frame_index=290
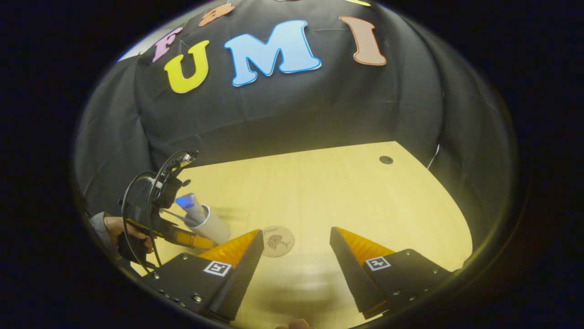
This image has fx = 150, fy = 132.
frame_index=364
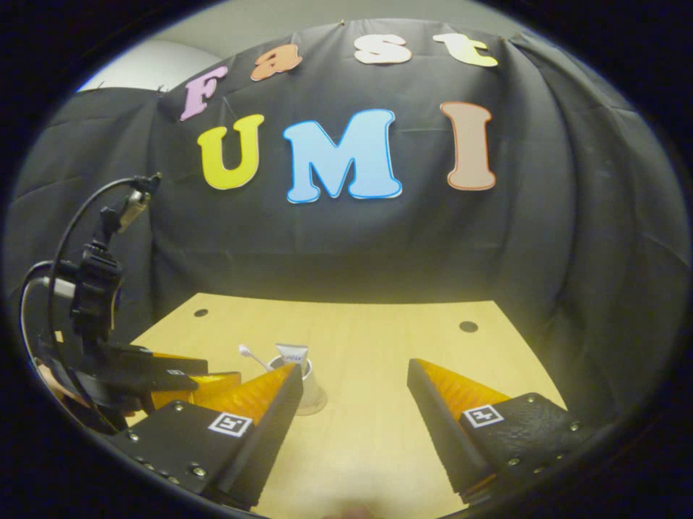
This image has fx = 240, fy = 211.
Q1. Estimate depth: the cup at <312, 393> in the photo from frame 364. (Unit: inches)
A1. Approximately 13.8 in.

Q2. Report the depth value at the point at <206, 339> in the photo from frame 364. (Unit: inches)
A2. Approximately 20.6 in.

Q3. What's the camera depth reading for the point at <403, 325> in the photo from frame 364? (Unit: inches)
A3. Approximately 23.1 in.

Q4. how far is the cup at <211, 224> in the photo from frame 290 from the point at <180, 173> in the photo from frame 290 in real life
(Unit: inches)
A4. Approximately 24.8 in.

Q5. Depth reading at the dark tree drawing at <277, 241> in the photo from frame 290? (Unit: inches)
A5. Approximately 11.2 in.

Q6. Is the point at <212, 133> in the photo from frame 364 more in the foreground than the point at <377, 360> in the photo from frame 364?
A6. No.

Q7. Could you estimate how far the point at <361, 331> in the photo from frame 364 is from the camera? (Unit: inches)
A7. Approximately 22.9 in.

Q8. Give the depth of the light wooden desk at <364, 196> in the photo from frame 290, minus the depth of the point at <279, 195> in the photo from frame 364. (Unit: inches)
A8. -14.0 in.

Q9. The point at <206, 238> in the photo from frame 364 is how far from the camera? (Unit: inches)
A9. Approximately 32.0 in.

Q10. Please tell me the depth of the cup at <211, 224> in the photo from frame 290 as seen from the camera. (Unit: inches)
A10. Approximately 10.0 in.

